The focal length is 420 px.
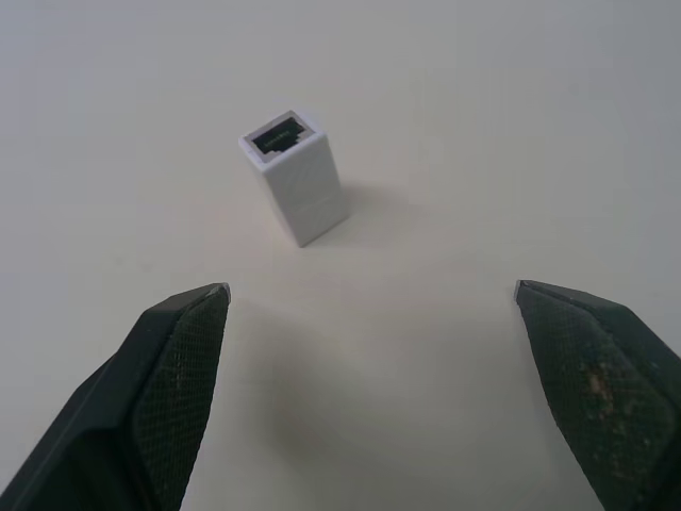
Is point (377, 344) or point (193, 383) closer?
point (193, 383)

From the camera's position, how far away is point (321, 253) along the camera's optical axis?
0.411 feet

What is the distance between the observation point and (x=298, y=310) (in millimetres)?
115

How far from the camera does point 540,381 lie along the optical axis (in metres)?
0.09

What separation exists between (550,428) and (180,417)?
0.07m

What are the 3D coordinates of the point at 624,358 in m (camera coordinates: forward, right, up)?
(0.063, 0.043, -0.015)

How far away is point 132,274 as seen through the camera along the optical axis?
130 mm

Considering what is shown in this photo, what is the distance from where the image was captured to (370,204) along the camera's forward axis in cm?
13.1

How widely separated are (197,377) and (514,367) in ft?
0.23

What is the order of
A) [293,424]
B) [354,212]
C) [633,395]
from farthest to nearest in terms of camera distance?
[354,212], [293,424], [633,395]

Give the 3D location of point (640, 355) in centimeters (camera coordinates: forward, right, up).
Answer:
(6.2, 4.5, -1.5)

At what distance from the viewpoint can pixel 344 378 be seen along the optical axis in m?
0.10

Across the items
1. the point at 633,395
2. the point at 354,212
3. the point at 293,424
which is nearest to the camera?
the point at 633,395

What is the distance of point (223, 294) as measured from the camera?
0.315 ft

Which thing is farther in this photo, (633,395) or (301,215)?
(301,215)

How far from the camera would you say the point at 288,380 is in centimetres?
10.1

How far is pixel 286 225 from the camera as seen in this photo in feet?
0.39

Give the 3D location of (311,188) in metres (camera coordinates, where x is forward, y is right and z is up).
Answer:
(0.113, -0.008, 0.018)

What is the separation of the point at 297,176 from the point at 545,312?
0.07m

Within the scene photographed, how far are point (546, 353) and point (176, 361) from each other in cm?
7.1

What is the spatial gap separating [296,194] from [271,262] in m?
0.03

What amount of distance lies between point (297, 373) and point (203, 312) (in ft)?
0.10

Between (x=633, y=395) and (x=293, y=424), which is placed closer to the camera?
(x=633, y=395)
